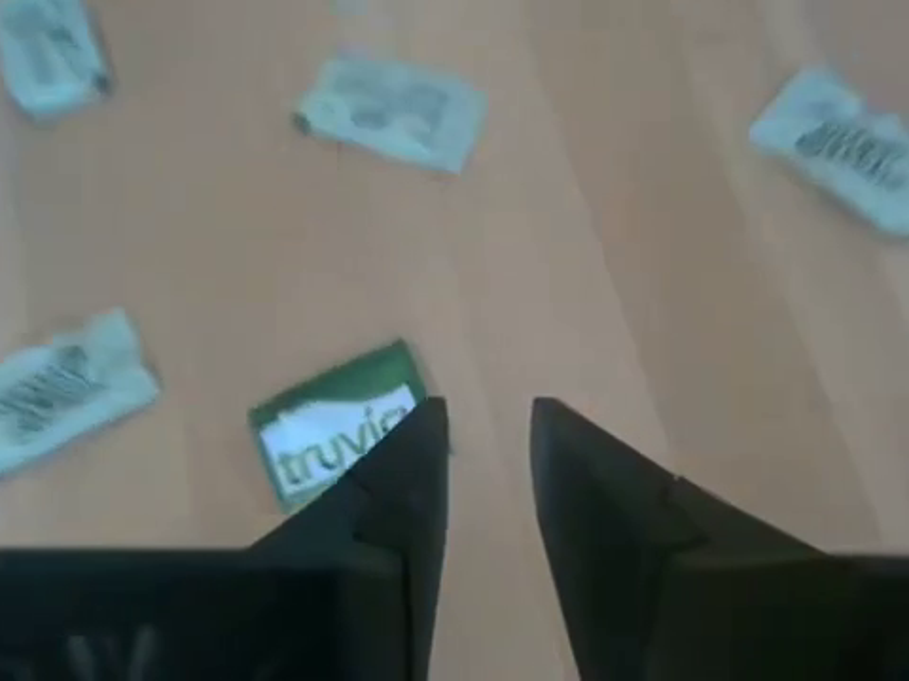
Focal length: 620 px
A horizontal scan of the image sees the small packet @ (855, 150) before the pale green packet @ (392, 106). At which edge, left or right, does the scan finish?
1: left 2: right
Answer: 1
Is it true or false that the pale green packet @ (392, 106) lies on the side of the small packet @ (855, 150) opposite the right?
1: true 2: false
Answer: 1
